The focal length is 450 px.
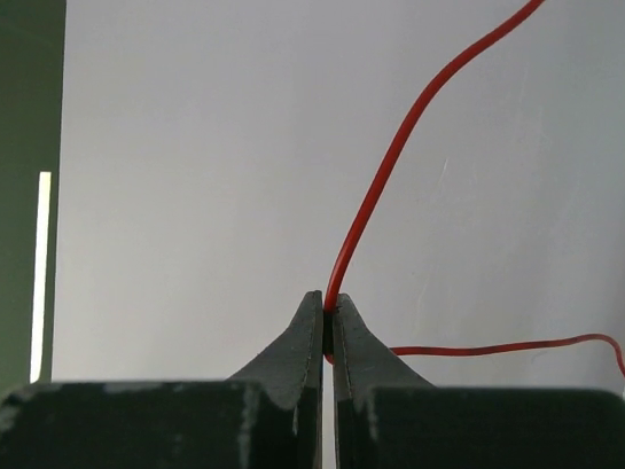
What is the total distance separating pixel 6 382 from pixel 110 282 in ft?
1.188

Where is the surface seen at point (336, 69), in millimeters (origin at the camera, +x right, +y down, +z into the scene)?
(36, -244, 668)

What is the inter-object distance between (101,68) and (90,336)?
0.423m

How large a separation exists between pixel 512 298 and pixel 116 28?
2.402 ft

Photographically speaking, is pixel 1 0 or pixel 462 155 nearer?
pixel 462 155

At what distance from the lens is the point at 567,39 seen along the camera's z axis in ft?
2.115

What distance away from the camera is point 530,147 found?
2.193ft

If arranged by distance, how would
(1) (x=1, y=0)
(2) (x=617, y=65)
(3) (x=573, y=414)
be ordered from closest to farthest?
1. (3) (x=573, y=414)
2. (2) (x=617, y=65)
3. (1) (x=1, y=0)

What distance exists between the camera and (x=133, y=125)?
69.5cm

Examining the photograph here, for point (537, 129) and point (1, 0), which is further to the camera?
point (1, 0)

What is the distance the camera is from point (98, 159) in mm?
705

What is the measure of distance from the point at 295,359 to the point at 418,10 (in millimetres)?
682

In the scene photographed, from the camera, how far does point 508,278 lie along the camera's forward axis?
69.7 centimetres

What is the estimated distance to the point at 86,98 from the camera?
27.32 inches

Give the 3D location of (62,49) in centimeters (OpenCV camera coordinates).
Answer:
(-37.4, -27.7, 69.3)

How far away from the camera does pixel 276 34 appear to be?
0.665 meters

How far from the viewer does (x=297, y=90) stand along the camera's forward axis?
674 millimetres

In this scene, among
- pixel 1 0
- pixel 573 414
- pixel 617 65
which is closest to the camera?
pixel 573 414

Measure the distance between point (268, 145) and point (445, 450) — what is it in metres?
0.677

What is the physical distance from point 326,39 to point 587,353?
0.648 metres

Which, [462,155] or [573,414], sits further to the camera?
[462,155]

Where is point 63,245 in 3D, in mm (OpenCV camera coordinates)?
(-395, 19, 727)

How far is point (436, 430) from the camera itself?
0.101ft
